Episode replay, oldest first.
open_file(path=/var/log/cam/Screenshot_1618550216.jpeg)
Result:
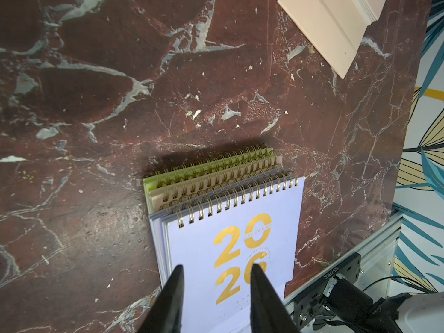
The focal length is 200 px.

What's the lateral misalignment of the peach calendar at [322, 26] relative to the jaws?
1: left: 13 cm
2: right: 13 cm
2
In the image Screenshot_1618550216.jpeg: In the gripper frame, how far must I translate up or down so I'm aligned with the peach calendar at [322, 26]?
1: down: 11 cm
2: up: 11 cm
2
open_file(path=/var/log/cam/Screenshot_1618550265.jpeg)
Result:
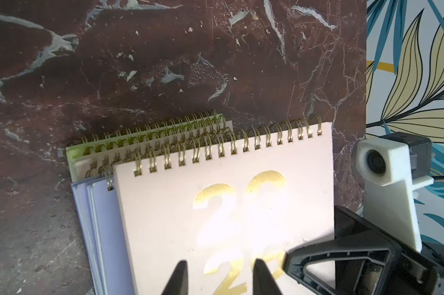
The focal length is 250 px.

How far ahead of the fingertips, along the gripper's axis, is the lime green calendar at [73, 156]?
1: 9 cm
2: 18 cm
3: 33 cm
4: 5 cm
1
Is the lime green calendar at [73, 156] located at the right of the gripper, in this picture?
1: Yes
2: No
2
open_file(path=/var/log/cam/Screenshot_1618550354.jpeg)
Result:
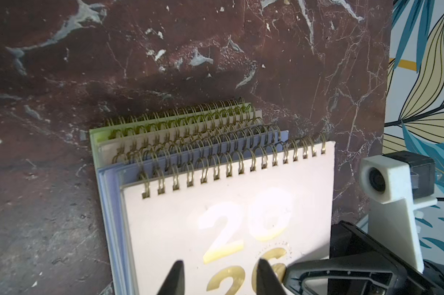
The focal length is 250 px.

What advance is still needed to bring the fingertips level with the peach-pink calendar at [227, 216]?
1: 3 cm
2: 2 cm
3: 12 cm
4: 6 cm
4
